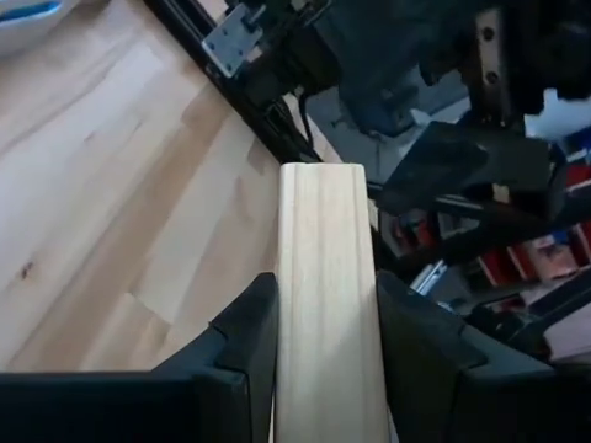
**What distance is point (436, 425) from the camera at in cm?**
about 7cm

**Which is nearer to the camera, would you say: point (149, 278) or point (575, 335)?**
point (149, 278)

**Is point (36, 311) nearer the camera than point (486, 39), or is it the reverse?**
point (486, 39)

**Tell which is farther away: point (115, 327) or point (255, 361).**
point (115, 327)

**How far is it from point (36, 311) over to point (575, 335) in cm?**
about 412cm

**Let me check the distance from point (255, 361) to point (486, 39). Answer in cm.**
about 18cm

